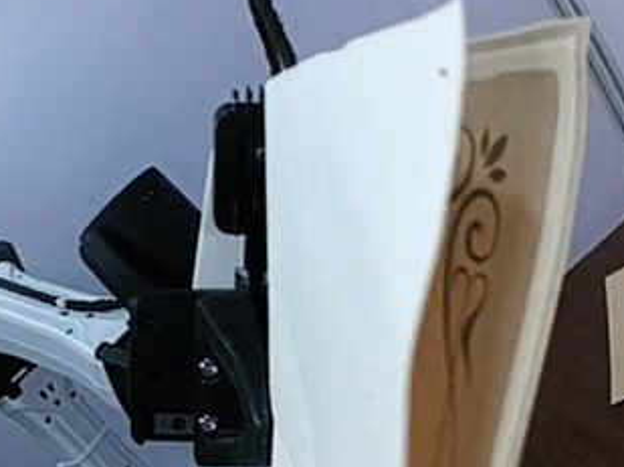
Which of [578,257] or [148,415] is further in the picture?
[578,257]

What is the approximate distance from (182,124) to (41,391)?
1.156ft

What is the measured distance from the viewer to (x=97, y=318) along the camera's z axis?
433 millimetres

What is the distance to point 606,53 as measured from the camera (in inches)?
34.11

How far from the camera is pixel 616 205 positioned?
0.931 meters

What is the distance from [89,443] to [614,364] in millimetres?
516

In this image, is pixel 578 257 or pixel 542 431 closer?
pixel 542 431

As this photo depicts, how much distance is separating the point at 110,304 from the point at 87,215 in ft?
1.149

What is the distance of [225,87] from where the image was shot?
775 millimetres

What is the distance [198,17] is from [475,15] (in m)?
0.353

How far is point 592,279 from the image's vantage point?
80.2 cm

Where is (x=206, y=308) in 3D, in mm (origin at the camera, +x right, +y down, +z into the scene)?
(-39, 28, 250)

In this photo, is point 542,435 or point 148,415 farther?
point 542,435

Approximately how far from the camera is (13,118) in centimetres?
71.9

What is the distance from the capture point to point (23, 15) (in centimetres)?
70.4

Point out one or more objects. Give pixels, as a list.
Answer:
- letter (364,443)

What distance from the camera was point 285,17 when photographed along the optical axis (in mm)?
781

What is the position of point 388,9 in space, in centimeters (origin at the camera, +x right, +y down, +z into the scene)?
(9.9, -27.3, 81.1)
